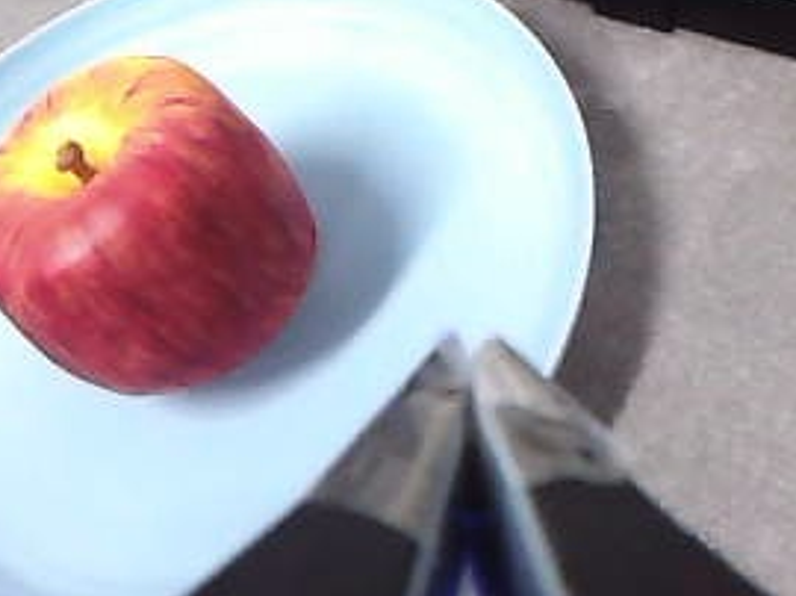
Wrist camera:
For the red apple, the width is 7.2 cm.
